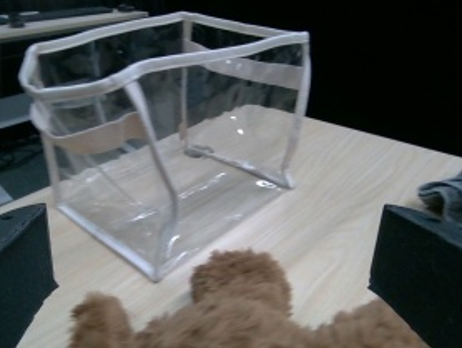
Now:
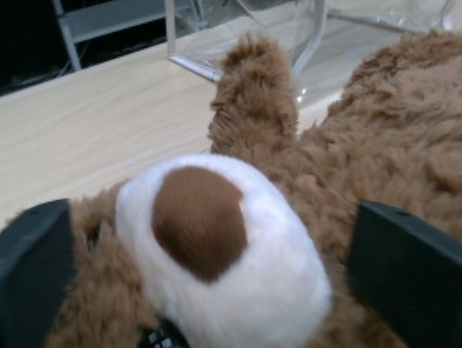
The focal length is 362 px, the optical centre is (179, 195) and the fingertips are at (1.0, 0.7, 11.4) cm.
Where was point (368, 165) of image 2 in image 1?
out of view
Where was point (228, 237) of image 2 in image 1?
out of view
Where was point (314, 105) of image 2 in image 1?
[184, 266]
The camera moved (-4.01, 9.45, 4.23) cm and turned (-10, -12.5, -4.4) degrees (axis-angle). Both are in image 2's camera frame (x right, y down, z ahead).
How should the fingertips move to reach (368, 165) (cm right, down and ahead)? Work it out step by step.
Same point in image 1: out of view, so can't triangulate
Depth ≈ 12.8 cm
Right of the camera = (x − centre x) × depth / focal length = (368 − 179) × 12.8 / 362 = 6.7 cm
Down from the camera = (y − centre y) × depth / focal length = (165 − 195) × 12.8 / 362 = -1.1 cm
From the fingertips = (right, down, depth) − fingertips = (6.7, -1.1, 12.8) − (1.0, 0.7, 11.4) = (5.7, -1.8, 1.4) cm
Is that point where the fingertips would close? no
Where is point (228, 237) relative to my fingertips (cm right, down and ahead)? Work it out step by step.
Same point in image 1: out of view, so can't triangulate
Depth ≈ 8.7 cm
Right of the camera = (x − centre x) × depth / focal length = (228 − 179) × 8.7 / 362 = 1.2 cm
Down from the camera = (y − centre y) × depth / focal length = (237 − 195) × 8.7 / 362 = 1.0 cm
From the fingertips = (right, down, depth) − fingertips = (1.2, 1.0, 8.7) − (1.0, 0.7, 11.4) = (0.2, 0.3, -2.7) cm
Is that point where the fingertips would close? maybe
